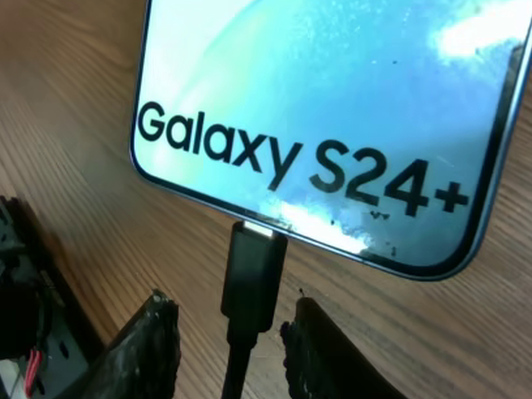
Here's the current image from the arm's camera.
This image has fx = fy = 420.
hmm, the phone @ <339, 43>... left of my hand or right?
right

How much higher or lower than the tool line is the phone @ <339, 43>, as seen by the wrist camera?
up by 2.4 in

the black plug @ <258, 245> relative to the jaws, all three axes please
right by 0.2 in, up by 0.8 in, forward by 0.0 in

